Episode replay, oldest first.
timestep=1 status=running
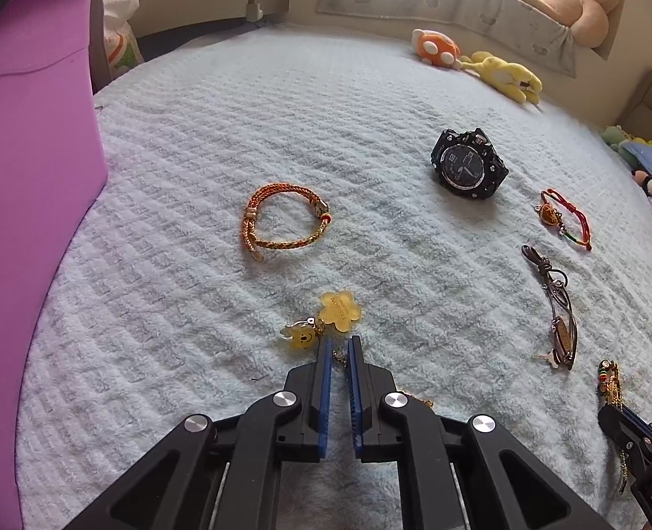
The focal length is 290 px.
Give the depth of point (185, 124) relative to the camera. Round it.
9 inches
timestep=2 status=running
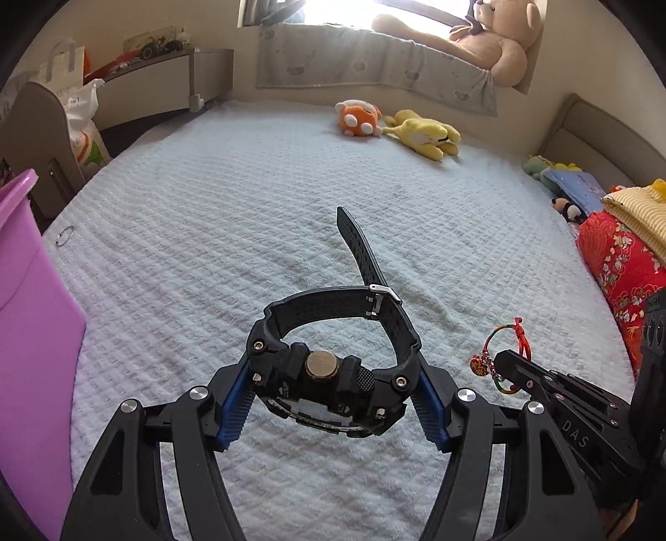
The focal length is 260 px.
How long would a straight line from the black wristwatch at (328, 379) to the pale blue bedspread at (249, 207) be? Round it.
13 inches
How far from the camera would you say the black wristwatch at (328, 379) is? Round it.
3 inches
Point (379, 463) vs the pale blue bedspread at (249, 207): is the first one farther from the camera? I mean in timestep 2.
nope
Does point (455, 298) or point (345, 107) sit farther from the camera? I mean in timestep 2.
point (345, 107)
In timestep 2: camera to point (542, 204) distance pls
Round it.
25 inches
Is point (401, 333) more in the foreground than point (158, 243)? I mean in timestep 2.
yep
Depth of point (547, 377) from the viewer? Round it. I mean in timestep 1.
4 inches
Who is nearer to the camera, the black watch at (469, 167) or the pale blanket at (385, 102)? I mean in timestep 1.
the black watch
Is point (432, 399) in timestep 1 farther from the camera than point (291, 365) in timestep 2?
yep
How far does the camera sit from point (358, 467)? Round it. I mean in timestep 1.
4 inches
